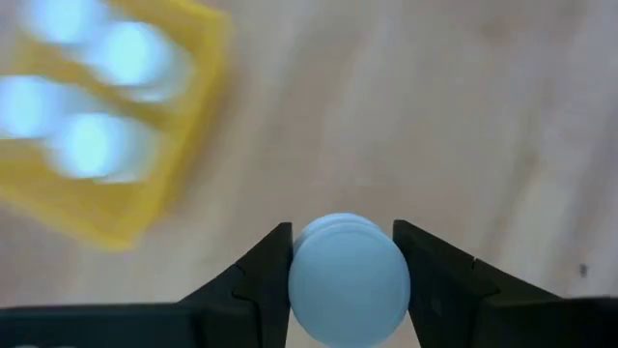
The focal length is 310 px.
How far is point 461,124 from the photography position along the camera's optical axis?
0.236 metres

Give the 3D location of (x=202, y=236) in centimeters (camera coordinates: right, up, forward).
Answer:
(-8.4, -4.5, 23.8)

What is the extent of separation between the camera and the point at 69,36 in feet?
0.566

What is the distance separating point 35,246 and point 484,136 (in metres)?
0.357

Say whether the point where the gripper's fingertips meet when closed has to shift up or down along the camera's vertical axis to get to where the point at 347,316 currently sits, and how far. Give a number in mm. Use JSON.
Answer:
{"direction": "down", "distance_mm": 18}

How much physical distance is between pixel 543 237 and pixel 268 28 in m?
0.262

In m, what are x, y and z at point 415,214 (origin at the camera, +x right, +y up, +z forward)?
(0.078, -0.028, 0.235)

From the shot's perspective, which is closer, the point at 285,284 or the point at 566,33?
the point at 285,284

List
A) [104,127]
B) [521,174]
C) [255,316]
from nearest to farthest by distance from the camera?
1. [255,316]
2. [104,127]
3. [521,174]

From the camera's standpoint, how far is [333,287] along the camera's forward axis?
83mm

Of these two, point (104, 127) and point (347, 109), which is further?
point (347, 109)

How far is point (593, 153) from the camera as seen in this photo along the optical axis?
0.764 ft

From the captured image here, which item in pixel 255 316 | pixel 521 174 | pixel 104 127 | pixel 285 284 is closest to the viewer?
pixel 255 316

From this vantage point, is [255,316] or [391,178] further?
[391,178]

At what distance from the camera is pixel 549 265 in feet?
0.757

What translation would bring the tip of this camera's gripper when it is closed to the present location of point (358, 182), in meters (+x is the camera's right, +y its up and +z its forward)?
(0.025, 0.015, 0.127)

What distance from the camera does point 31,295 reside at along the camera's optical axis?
239mm

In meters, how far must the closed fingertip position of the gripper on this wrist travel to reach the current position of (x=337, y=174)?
0.130

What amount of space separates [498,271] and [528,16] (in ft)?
0.838

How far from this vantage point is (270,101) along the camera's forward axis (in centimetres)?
24.1

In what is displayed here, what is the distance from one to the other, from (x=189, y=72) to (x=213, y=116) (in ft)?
0.127

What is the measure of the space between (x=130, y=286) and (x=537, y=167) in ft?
1.057

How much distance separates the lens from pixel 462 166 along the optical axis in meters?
0.235

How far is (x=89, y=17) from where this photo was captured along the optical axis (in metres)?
0.175

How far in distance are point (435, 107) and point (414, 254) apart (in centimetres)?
18.2

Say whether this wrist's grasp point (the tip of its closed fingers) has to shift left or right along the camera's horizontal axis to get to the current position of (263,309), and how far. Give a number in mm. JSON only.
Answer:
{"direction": "left", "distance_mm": 20}

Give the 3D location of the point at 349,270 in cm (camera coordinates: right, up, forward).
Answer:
(1.0, -2.5, 8.3)
